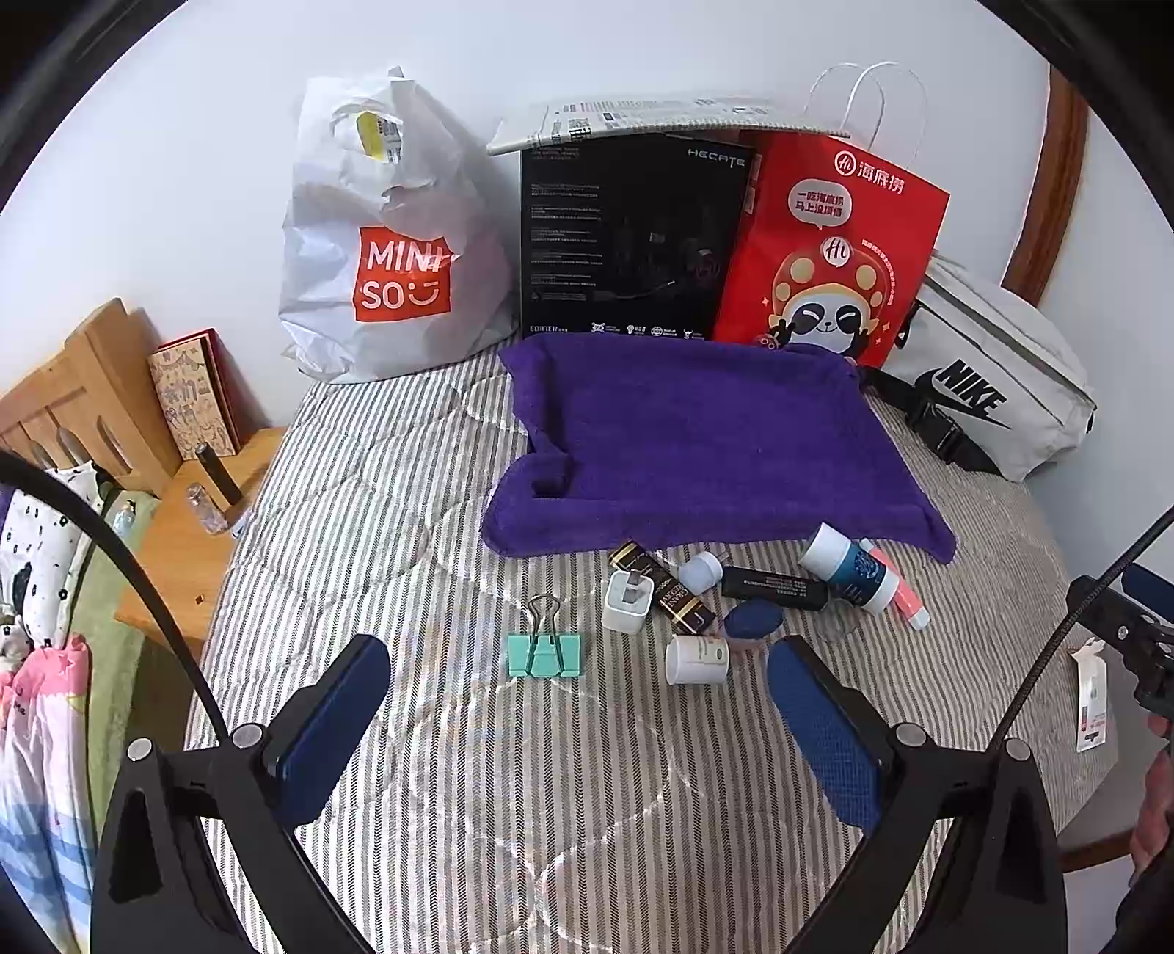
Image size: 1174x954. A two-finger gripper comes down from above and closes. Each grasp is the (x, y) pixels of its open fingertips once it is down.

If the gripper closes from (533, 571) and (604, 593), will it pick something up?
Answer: No

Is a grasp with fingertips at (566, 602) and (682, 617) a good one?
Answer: Yes

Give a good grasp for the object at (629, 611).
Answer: [[588, 598], [663, 615]]

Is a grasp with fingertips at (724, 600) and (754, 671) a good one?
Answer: Yes

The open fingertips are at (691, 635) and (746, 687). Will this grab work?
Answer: No

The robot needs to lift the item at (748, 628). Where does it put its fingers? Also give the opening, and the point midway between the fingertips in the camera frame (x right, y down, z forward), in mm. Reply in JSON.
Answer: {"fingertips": [[715, 610], [769, 657]], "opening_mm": 47, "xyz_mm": [102, 78, 261]}

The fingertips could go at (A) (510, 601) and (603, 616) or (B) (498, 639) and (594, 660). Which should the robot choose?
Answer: B

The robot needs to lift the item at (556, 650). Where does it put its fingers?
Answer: [[485, 656], [603, 658]]

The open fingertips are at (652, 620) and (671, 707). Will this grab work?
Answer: No

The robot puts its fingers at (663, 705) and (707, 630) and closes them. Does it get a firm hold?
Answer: No

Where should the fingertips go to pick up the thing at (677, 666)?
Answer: [[689, 630], [695, 704]]

